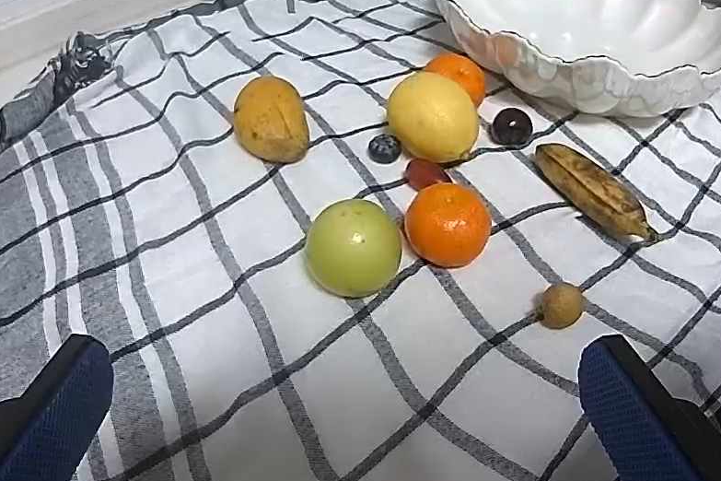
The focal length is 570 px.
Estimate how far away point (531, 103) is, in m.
0.422
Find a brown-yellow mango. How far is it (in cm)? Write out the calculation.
Position in the image: (269, 121)
Opposite edges: (232, 119), (307, 119)
Span in pixels = 307 - 232 = 75 px
True span ≈ 4.9 cm
Depth = focal length * true span / span in pixels = 570 * 4.9 / 75 = 37.2 cm
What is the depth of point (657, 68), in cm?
46.4
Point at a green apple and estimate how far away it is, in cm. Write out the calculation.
Position in the image: (354, 246)
Opposite edges: (343, 298), (363, 199)
Span in pixels = sqrt((363 - 343)^2 + (298 - 199)^2) = 101 px
True span ≈ 5.0 cm
Depth = focal length * true span / span in pixels = 570 * 5.0 / 101 = 28.2 cm
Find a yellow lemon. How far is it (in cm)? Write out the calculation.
Position in the image: (431, 116)
Opposite edges: (405, 78), (461, 159)
Span in pixels = sqrt((461 - 405)^2 + (159 - 78)^2) = 98 px
True span ≈ 6.2 cm
Depth = focal length * true span / span in pixels = 570 * 6.2 / 98 = 36.1 cm
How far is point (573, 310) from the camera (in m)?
0.260
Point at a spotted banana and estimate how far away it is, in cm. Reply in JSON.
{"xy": [593, 188], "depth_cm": 31.2}
